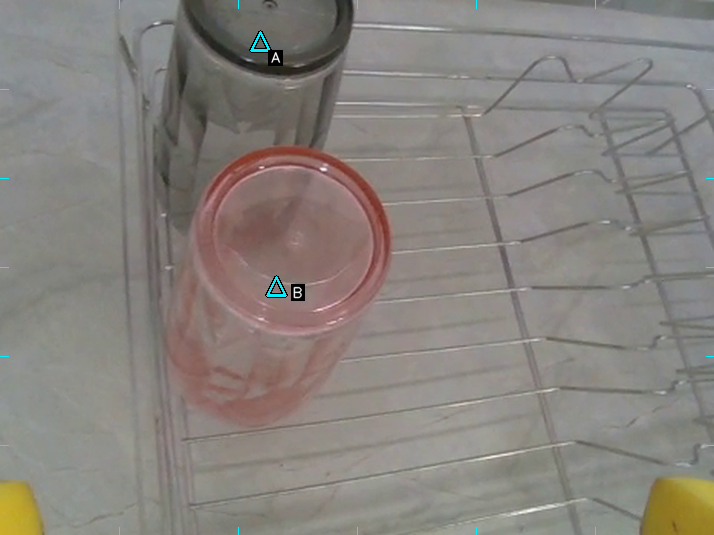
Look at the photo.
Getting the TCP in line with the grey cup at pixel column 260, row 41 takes 0.03 metres to the left and 0.06 metres up.
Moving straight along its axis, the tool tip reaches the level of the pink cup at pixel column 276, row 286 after 0.09 metres.
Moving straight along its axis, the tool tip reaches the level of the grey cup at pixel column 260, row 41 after 0.15 metres.
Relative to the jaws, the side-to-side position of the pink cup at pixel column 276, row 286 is 0.02 metres to the left.
